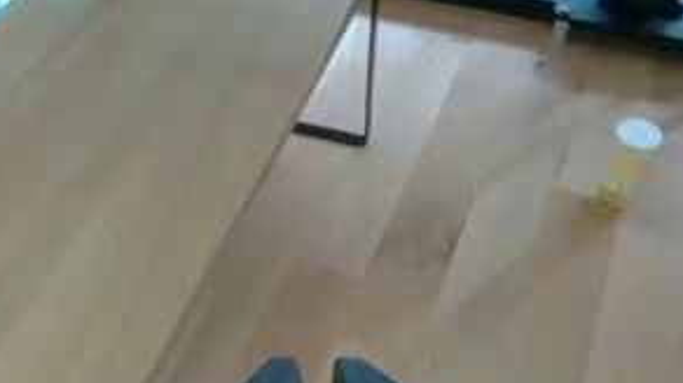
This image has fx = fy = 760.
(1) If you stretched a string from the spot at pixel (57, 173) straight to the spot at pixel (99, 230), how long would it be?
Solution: 4.4 cm.
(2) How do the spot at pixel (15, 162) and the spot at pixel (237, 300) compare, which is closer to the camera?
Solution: The spot at pixel (15, 162).
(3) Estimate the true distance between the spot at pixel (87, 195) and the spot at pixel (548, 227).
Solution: 31.6 cm.
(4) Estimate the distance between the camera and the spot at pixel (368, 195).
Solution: 54.3 cm.
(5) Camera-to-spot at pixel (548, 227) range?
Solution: 52.6 cm.
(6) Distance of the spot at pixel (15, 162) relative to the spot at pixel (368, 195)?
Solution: 26.1 cm.
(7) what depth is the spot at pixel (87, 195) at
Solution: 33.6 cm.
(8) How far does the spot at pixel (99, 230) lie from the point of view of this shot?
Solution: 32.1 cm.
